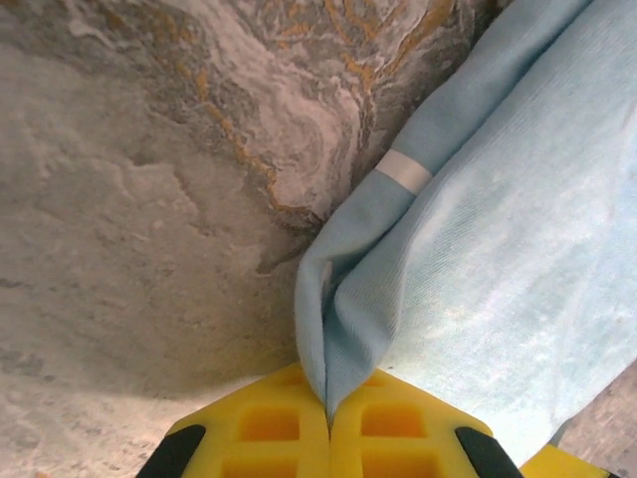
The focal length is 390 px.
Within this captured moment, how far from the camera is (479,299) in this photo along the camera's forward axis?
0.333 ft

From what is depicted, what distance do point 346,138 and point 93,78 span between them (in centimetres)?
4.0

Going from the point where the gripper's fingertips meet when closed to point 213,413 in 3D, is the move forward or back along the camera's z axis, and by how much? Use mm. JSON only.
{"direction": "back", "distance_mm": 26}

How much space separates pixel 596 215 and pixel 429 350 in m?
0.06

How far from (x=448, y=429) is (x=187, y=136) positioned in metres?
0.06

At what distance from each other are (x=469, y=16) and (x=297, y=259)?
56mm

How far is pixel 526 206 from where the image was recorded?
0.292ft

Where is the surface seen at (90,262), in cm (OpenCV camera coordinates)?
(-3.7, 0.4, 6.1)

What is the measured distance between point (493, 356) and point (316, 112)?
0.312 ft

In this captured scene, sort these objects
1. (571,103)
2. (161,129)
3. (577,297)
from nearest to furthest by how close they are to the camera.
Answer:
1. (161,129)
2. (571,103)
3. (577,297)

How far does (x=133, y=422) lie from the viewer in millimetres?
83

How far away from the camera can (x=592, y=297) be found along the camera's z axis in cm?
13.2

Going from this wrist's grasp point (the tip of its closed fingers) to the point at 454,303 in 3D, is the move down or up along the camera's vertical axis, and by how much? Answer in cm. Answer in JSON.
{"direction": "up", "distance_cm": 1.9}

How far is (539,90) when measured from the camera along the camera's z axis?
2.86 inches

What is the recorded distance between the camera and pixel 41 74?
0.153 feet

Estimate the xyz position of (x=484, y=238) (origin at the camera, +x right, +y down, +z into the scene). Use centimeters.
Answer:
(3.7, 0.0, 8.9)

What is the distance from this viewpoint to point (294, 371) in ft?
0.28

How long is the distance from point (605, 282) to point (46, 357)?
0.16m

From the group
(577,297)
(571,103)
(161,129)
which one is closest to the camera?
(161,129)

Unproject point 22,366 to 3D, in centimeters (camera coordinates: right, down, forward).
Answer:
(-5.1, 2.1, 6.5)

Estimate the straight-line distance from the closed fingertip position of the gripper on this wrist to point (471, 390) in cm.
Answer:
5.8

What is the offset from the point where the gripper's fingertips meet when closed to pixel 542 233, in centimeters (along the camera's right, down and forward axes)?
(5.4, -3.7, 0.5)

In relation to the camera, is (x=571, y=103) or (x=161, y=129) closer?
(x=161, y=129)

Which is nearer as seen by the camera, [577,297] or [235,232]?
[235,232]

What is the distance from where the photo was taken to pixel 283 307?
8.6cm

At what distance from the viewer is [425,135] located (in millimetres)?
74
